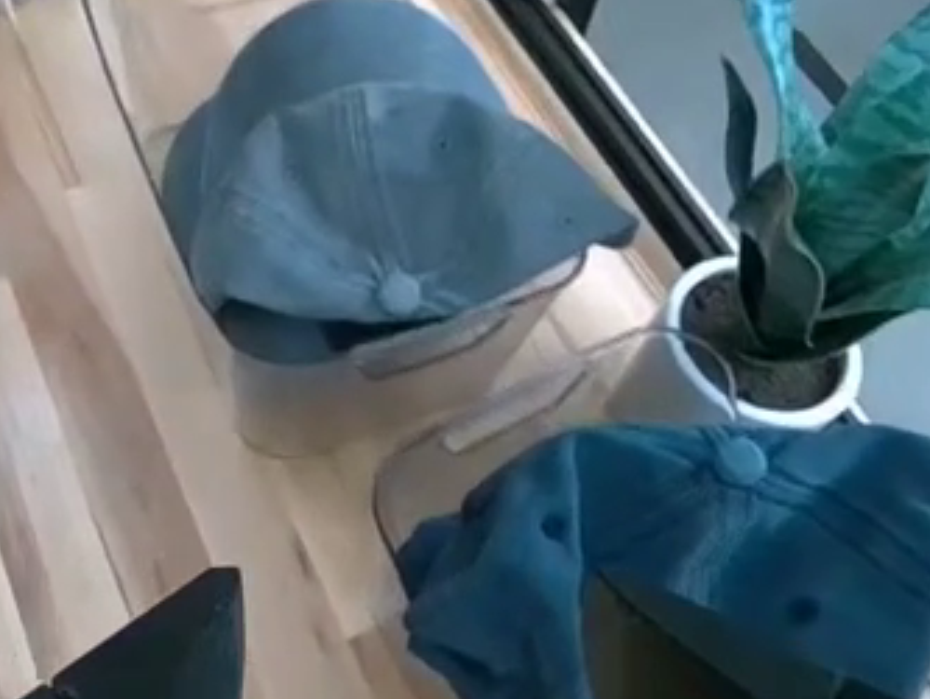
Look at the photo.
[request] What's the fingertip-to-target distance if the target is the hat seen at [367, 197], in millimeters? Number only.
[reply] 300
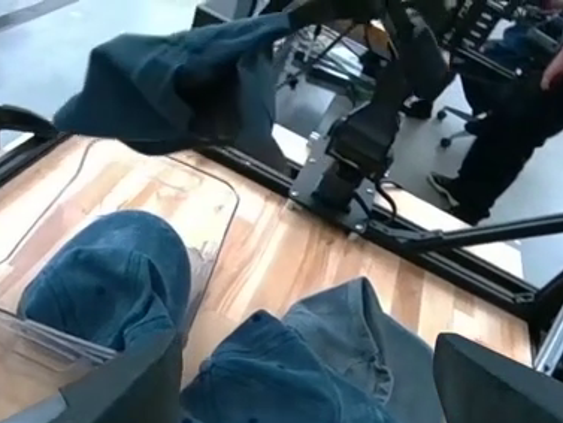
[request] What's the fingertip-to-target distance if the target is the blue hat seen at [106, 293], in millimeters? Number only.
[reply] 376
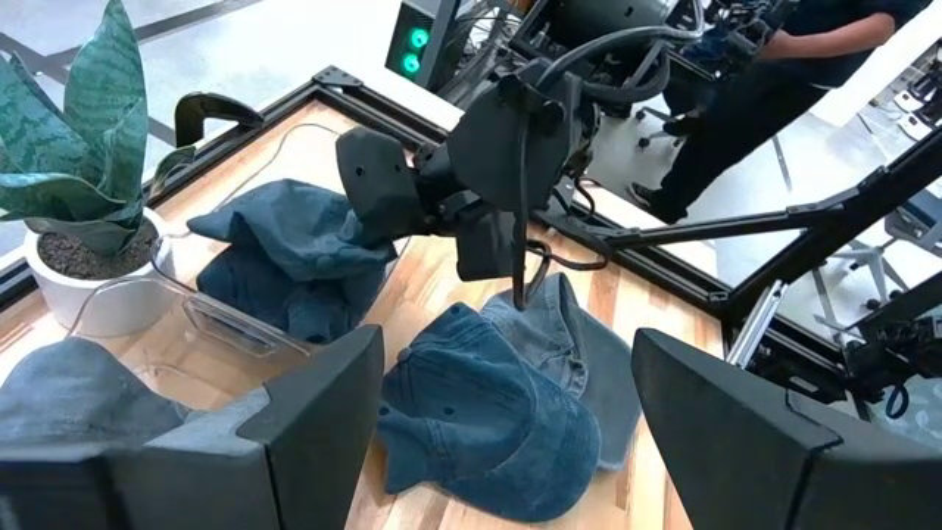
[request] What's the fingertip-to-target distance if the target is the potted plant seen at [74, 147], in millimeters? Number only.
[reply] 373
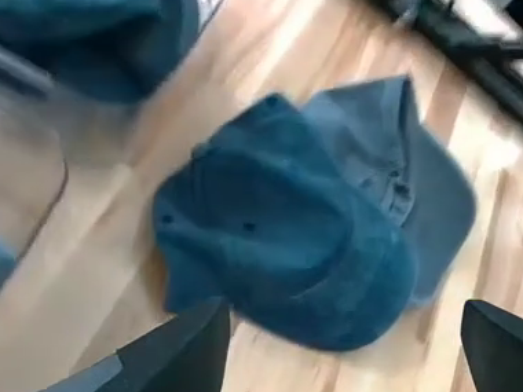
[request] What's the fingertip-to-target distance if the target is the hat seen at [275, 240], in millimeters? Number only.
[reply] 244
